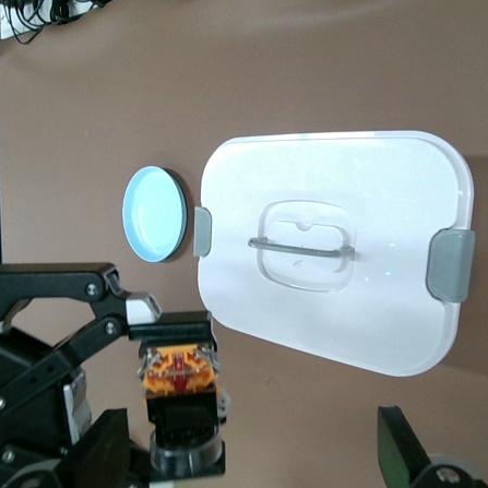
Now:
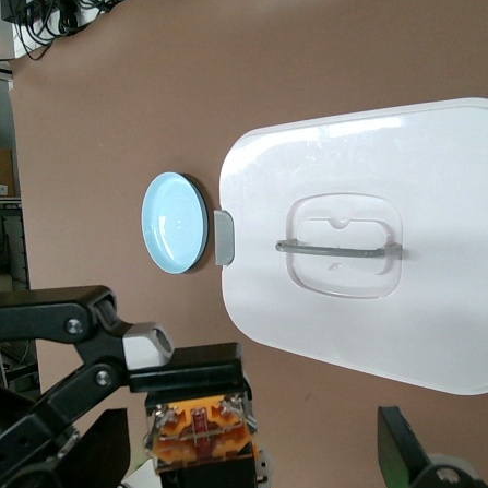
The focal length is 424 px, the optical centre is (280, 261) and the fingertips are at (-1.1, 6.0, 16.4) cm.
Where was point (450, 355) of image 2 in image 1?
[387, 342]
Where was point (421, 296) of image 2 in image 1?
[368, 292]
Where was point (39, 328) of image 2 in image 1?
[67, 289]
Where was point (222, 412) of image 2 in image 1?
[195, 357]
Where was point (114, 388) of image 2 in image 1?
[117, 336]
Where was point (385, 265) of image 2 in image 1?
[340, 264]
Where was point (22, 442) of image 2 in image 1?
[50, 370]
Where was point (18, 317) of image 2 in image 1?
[52, 280]
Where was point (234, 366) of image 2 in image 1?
[205, 325]
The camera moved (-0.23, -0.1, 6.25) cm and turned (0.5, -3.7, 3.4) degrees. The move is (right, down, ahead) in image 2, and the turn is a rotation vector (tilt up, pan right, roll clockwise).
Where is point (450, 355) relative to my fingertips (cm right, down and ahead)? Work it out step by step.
Match in image 1: (387, 342)
Lens distortion: small
With the camera's turn undone = (387, 342) rotated by (-0.5, 3.7, -3.4) degrees = (422, 340)
Parallax in x = 422 − 450 = -28 px
Pixels from centre = 422 − 280 = 142 px
Depth = (focal length × move right − pixels from centre × move ahead) ÷ parallax = (424 × (-0.23) − 142 × 6.25) ÷ (-28) = (-97.52 − 887.5) ÷ (-28) = -985.02 ÷ (-28) = 35.2 cm
Right of the camera = (x − centre x) × depth ÷ focal length = (450 − 280) × 35.2 ÷ 424 = 14.1 cm
Down from the camera = (y − centre y) × depth ÷ focal length = (355 − 261) × 35.2 ÷ 424 = 7.8 cm
Offset = (right, down, depth) − fingertips = (14.1, 7.8, 35.2) − (-1.1, 6.0, 16.4) = (15.2, 1.8, 18.8) cm
Between the fingers? no
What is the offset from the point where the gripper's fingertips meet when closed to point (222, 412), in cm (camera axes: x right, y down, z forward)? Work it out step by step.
Match in image 1: (195, 357)
Lens distortion: small
With the camera's turn undone = (195, 357) rotated by (-0.5, 3.7, -3.4) degrees = (229, 364)
Parallax in y = 364 − 412 = -48 px
Pixels from centre = 364 − 261 = 103 px
Depth = (focal length × move down − pixels from centre × move ahead) ÷ parallax = (424 × (-0.1) − 103 × 6.25) ÷ (-48) = (-42.4 − 643.75) ÷ (-48) = -686.15 ÷ (-48) = 14.3 cm
Right of the camera = (x − centre x) × depth ÷ focal length = (222 − 280) × 14.3 ÷ 424 = -2.0 cm
Down from the camera = (y − centre y) × depth ÷ focal length = (412 − 261) × 14.3 ÷ 424 = 5.1 cm
Offset = (right, down, depth) − fingertips = (-2.0, 5.1, 14.3) − (-1.1, 6.0, 16.4) = (-0.9, -0.9, -2.1) cm
Between the fingers? maybe
